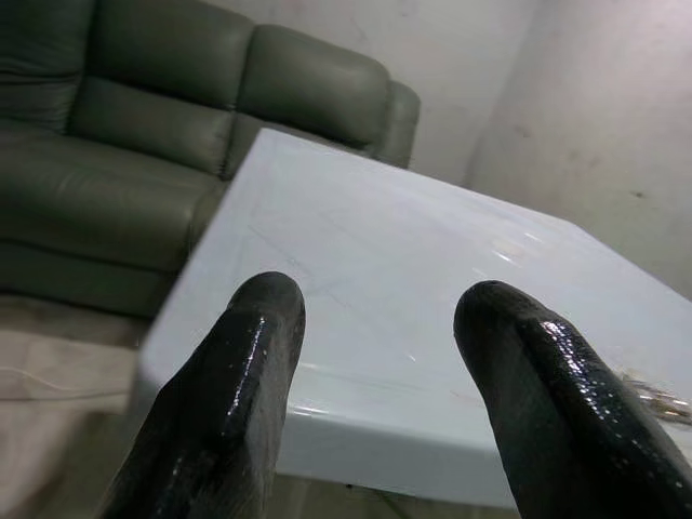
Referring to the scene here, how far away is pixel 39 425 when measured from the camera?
905mm

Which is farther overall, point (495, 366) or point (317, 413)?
point (317, 413)

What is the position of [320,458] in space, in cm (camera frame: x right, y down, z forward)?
(-1.7, 9.8, 21.5)

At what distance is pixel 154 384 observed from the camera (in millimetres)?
197

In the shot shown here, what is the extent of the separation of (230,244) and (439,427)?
0.687ft

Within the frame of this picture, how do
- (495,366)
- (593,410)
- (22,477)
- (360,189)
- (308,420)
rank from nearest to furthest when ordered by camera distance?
(593,410) < (495,366) < (308,420) < (360,189) < (22,477)

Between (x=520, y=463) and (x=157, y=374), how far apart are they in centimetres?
17.1

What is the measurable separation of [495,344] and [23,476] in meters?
1.064

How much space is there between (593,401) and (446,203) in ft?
2.484

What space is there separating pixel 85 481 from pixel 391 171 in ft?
2.805

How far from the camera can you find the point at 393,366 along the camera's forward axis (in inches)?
10.86

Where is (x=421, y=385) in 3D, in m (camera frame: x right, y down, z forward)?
(0.041, 0.077, 0.267)

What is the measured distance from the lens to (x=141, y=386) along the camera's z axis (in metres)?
0.199

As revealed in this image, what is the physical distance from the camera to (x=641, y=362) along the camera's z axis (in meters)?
0.416

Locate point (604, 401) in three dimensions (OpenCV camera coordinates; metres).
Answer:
(0.035, 0.020, 0.061)

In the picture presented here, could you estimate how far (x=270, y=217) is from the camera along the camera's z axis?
1.441 ft

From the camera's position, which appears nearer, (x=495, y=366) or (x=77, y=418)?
(x=495, y=366)

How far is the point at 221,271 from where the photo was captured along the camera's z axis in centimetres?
30.6

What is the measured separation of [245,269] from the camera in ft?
1.050

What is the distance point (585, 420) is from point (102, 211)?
1.147 m

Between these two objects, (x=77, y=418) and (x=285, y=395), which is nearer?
(x=285, y=395)

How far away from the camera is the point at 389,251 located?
0.470m

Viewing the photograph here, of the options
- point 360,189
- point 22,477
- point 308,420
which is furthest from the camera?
point 22,477
